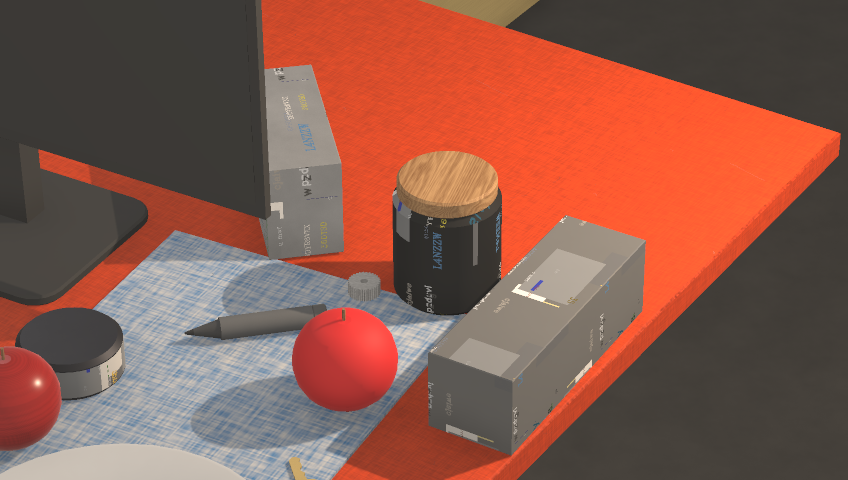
How far from the camera would you say the can near column 77, row 349 is?
=> Roughly 2.09 m
Find the distance between the box near column 535, row 334 and the marker near column 258, row 323.
=> Roughly 0.24 m
What depth does the camera see the box near column 535, row 334 at?
=> Roughly 2.04 m
Is the separation between the marker near column 258, row 323 and the camera under 3 m?
=> Yes
